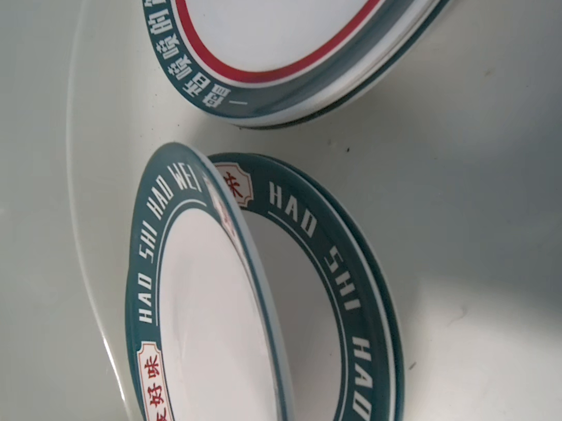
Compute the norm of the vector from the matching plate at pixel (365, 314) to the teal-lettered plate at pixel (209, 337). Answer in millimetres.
77 mm.

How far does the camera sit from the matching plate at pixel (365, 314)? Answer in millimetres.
119 mm.

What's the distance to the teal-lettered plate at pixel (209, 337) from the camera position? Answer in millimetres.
158 mm.

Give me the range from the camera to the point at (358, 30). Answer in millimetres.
131 mm.

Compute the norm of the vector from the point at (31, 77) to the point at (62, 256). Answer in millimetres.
97 mm.

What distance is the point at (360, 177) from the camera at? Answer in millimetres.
151 mm.

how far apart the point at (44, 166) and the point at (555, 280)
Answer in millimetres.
253 mm.

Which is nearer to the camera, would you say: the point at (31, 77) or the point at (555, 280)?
The point at (555, 280).

